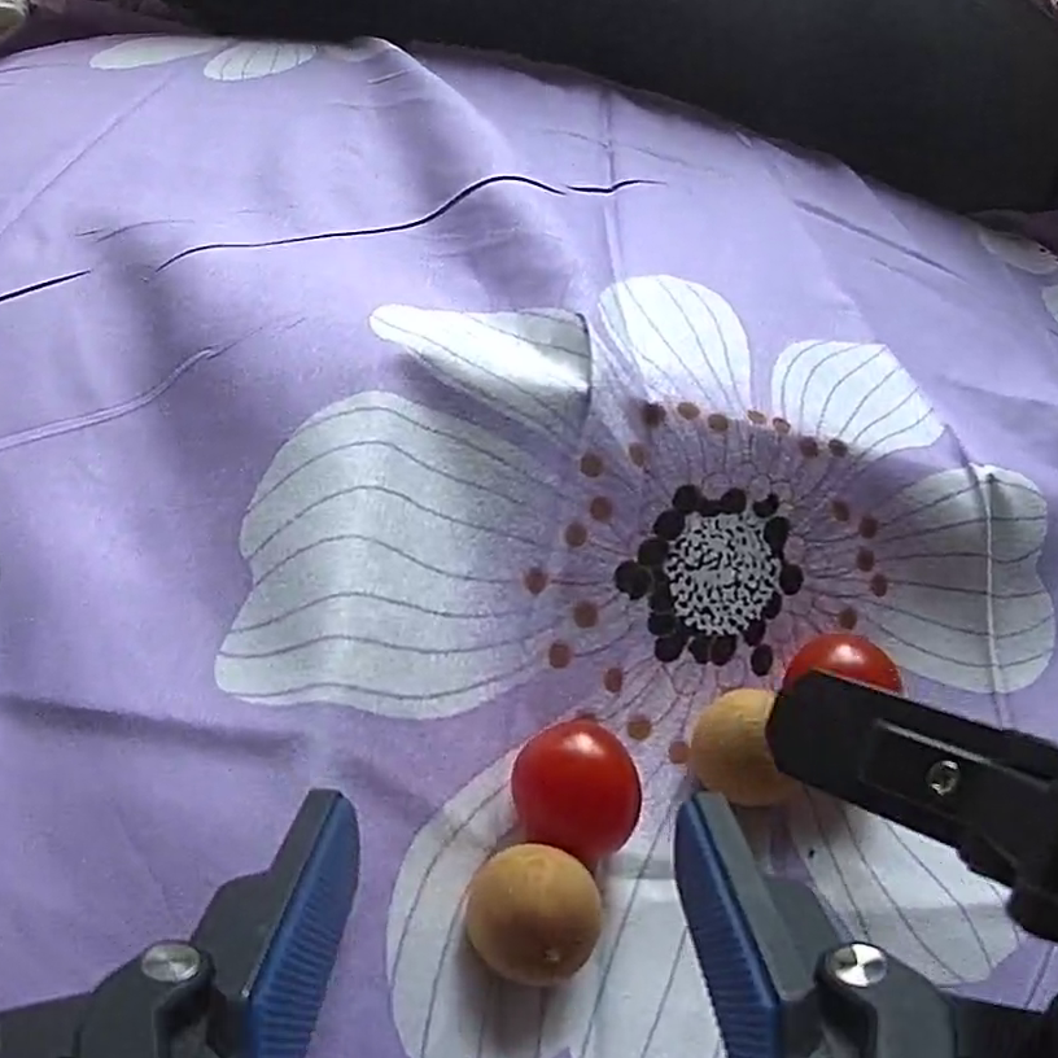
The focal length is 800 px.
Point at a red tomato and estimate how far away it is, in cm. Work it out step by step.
Location: (572, 779)
Edges: (549, 726), (604, 857)
Apparent span = sqrt((604 - 549)^2 + (857 - 726)^2) = 142 px
Real span ≈ 2.7 cm
Distance from the camera = focal length * real span / apparent span = 800 * 2.7 / 142 = 15.2 cm
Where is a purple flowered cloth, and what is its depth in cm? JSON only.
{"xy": [197, 428], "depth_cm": 18.5}
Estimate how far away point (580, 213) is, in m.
0.280
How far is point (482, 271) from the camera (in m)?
0.243
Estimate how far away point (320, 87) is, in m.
0.322
